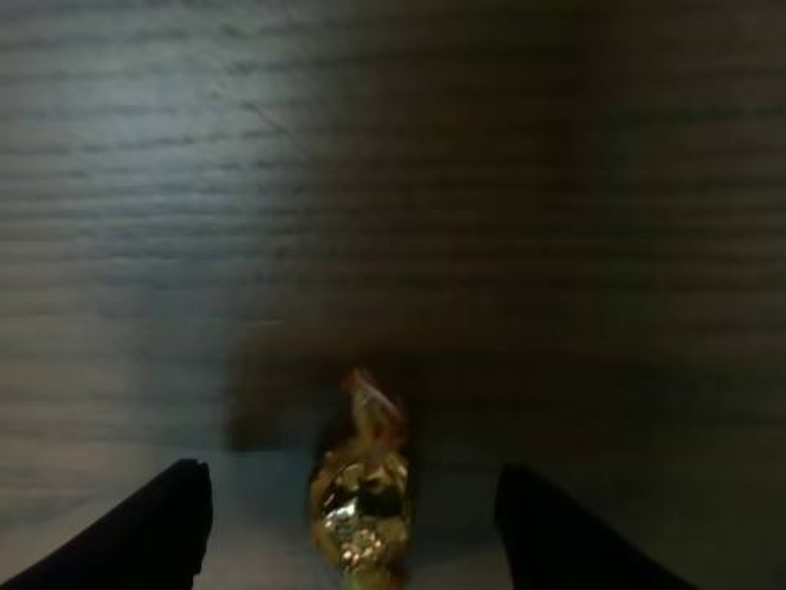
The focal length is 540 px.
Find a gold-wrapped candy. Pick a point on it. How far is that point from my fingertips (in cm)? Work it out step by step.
Where the fingertips would meet: pixel (362, 465), depth ~ 9.9 cm
Gold-wrapped candy: pixel (357, 485), depth ~ 9.5 cm
Forward = object depth - fingertip depth = 9.5 - 9.9 = -0.4 cm
Right of the fingertips ~ -0.1 cm
Down from the fingertips ~ 0.2 cm
Straight-line distance = sqrt(forward**2 + right**2 + down**2) = sqrt((-0.4)**2 + (-0.1)**2 + 0.2**2) = 0.5 cm
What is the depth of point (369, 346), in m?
0.100
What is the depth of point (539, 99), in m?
0.088
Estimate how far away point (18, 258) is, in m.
0.098
